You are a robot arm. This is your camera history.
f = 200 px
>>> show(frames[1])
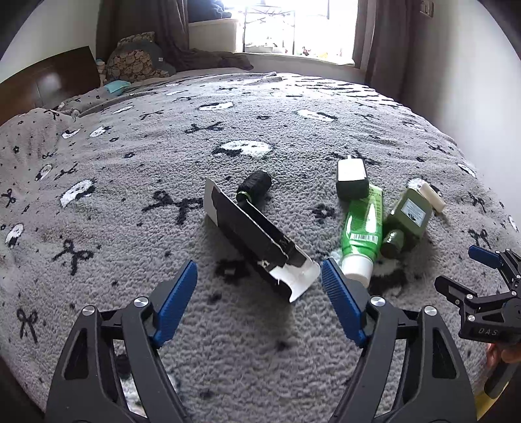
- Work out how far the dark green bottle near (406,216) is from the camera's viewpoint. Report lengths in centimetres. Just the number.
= 17.5
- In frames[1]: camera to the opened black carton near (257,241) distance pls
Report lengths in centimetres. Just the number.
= 14.8
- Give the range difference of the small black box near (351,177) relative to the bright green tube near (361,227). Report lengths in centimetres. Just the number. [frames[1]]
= 2.9
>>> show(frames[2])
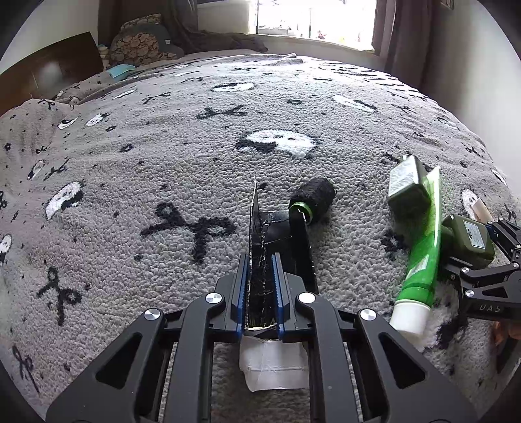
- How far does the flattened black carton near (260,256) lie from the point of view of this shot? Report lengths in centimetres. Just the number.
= 11.7
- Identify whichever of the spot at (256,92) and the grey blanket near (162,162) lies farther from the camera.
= spot at (256,92)
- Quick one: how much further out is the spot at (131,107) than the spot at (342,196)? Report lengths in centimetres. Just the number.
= 17.9
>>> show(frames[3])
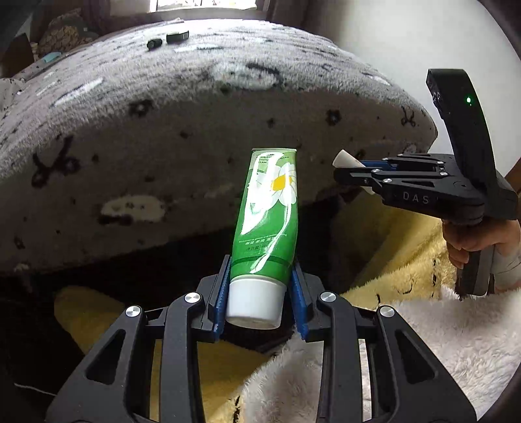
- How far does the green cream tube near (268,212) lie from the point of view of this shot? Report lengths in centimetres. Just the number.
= 12.1
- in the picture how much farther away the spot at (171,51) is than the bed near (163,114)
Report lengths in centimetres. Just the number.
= 9.5
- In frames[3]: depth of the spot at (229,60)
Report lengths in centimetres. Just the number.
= 23.1
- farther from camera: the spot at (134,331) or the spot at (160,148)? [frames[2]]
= spot at (160,148)
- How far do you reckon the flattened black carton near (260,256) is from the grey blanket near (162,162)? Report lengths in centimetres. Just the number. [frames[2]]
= 17.0
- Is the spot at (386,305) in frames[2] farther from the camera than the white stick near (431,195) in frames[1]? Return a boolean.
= False
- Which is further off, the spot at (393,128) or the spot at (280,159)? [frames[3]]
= spot at (393,128)
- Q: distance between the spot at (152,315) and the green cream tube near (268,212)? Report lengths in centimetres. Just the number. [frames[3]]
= 8.6
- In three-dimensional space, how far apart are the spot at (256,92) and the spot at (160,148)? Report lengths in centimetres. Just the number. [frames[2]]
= 22.1
